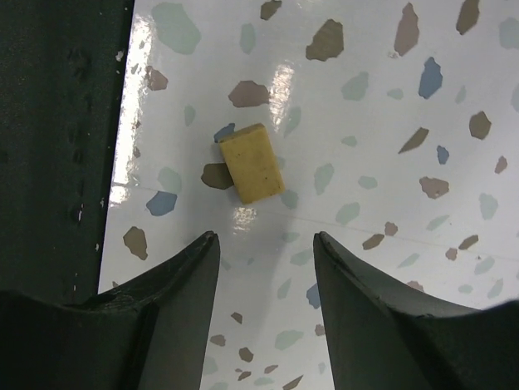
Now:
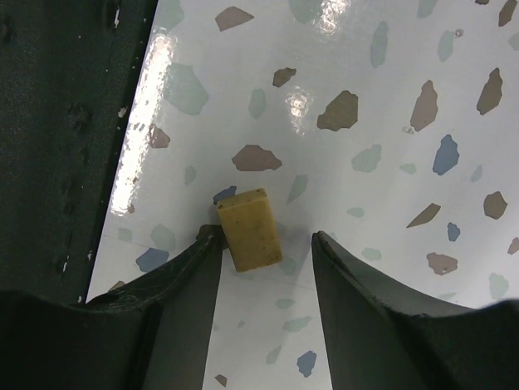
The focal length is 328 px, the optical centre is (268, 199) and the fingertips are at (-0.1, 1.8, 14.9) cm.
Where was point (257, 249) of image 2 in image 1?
[260, 180]
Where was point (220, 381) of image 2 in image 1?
[236, 318]
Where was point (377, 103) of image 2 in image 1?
[361, 30]
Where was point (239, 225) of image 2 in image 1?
[241, 157]
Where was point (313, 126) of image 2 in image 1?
[302, 58]
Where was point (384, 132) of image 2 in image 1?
[370, 59]
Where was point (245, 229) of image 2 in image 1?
[247, 160]
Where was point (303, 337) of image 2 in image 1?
[310, 269]
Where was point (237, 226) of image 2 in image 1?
[239, 158]
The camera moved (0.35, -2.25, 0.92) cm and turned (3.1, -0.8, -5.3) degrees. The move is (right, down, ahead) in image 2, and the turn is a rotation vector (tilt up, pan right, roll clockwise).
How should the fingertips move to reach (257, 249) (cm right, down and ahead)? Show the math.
Same point in image 1: (260, 180)
Lens distortion: small
Without the rotation = (260, 180) rotated by (-3.1, 0.8, 5.3) degrees = (266, 197)
Shift in y = 197 − 249 = -52 px
Pixels from centre = 197 − 199 = -2 px
Depth = (focal length × move down − pixels from centre × move ahead) ÷ shift = (328 × (-2.25) − (-2) × 0.92) ÷ (-52) = (-738 − (-1.84)) ÷ (-52) = -736.16 ÷ (-52) = 14.2 cm
Right of the camera = (x − centre x) × depth ÷ focal length = (257 − 268) × 14.2 ÷ 328 = -0.5 cm
Down from the camera = (y − centre y) × depth ÷ focal length = (249 − 199) × 14.2 ÷ 328 = 2.2 cm
Offset = (right, down, depth) − fingertips = (-0.5, 2.2, 14.2) − (-0.1, 1.8, 14.9) = (-0.4, 0.4, -0.7) cm
Is that point where the fingertips would close? yes
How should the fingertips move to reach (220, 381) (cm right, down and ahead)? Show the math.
Same point in image 1: (236, 318)
Lens distortion: small
Without the rotation = (236, 318) rotated by (-3.1, 0.8, 5.3) degrees = (228, 335)
Shift in y = 335 − 381 = -46 px
Pixels from centre = 335 − 199 = 136 px
Depth = (focal length × move down − pixels from centre × move ahead) ÷ shift = (328 × (-2.25) − 136 × 0.92) ÷ (-46) = (-738 − 125.12) ÷ (-46) = -863.12 ÷ (-46) = 18.8 cm
Right of the camera = (x − centre x) × depth ÷ focal length = (220 − 268) × 18.8 ÷ 328 = -2.8 cm
Down from the camera = (y − centre y) × depth ÷ focal length = (381 − 199) × 18.8 ÷ 328 = 10.4 cm
Offset = (right, down, depth) − fingertips = (-2.8, 10.4, 18.8) − (-0.1, 1.8, 14.9) = (-2.7, 8.6, 3.9) cm
Is that point where the fingertips would close? no
